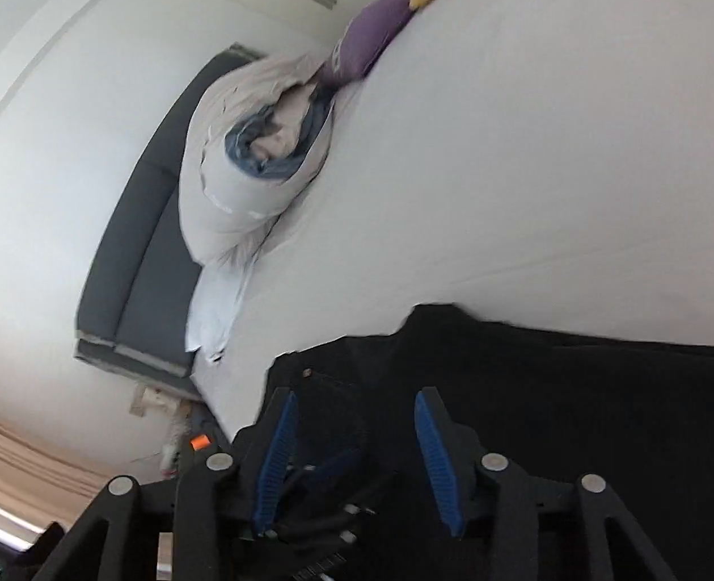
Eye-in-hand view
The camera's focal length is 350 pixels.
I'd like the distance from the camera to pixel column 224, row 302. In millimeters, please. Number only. 1306
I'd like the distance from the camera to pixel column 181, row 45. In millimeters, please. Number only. 1862
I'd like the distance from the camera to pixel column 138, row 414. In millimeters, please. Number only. 1629
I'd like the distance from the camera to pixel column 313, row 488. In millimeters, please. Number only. 209
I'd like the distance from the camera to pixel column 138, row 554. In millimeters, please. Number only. 44
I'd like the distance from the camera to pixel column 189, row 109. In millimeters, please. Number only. 1730
